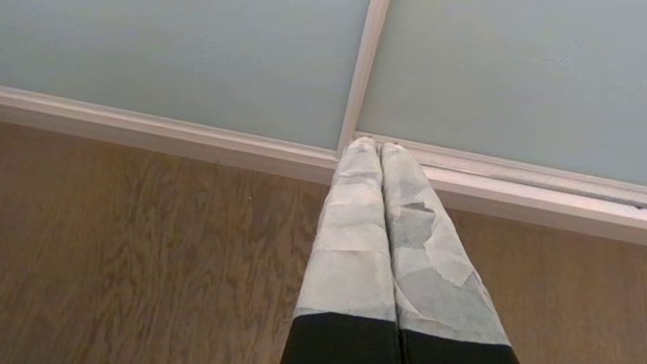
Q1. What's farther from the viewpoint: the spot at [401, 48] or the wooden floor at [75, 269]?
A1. The wooden floor at [75, 269].

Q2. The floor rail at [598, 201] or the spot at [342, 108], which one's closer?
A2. The spot at [342, 108].

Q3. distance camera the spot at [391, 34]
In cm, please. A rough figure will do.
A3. Roughly 49 centimetres.

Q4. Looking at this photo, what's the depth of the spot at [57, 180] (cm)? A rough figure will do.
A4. Roughly 76 centimetres.

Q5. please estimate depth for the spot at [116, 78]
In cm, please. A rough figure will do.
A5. Roughly 65 centimetres.

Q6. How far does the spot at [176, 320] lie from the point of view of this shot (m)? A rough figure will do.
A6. Roughly 0.69 metres.

